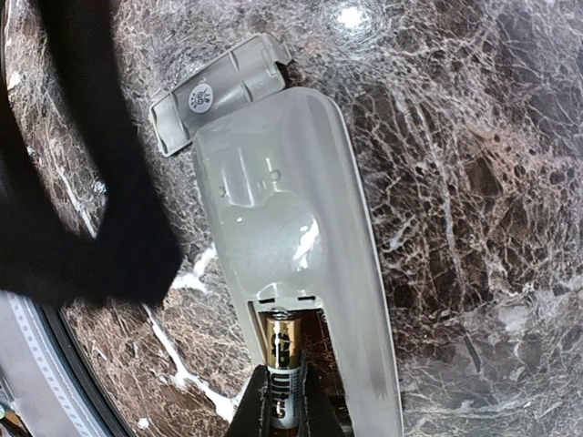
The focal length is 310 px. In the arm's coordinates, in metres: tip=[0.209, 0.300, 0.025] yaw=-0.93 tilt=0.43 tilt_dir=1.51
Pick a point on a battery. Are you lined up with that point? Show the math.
Battery: at (284, 325)
Spot straight below the gripper: (284, 377)
Gap right in the picture ≈ 0.002 m
Gap up in the picture ≈ 0.022 m
Picture right, in the arm's axes = (cos(yaw), sin(yaw)) = (cos(-0.93), sin(-0.93)) = (0.598, -0.802)
Picture up, in the arm's axes = (-sin(yaw), cos(yaw)) = (0.802, 0.598)
Move = gap right × picture right + gap up × picture up = 0.002 × (0.598, -0.802) + 0.022 × (0.802, 0.598) = (0.019, 0.012) m
New position = tip + move = (0.209, 0.300) + (0.019, 0.012) = (0.228, 0.312) m
Distance to move = √(0.019² + 0.012²) = 0.022 m
Lined up (within 0.02 m)? 0.022 ≥ 0.02, so no
